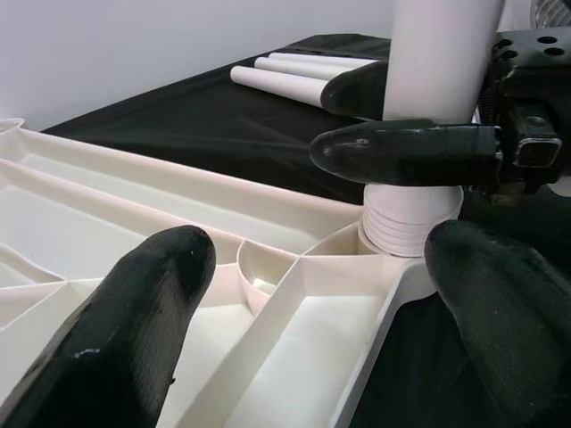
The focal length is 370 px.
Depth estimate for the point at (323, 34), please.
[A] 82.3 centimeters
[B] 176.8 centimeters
A
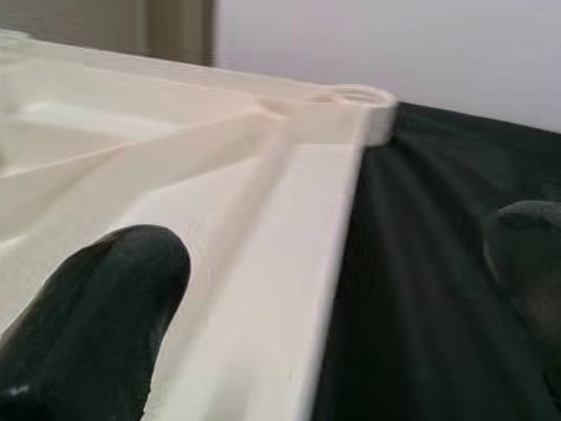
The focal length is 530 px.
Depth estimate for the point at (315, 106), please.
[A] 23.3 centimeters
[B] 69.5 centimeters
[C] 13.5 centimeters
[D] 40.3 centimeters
D
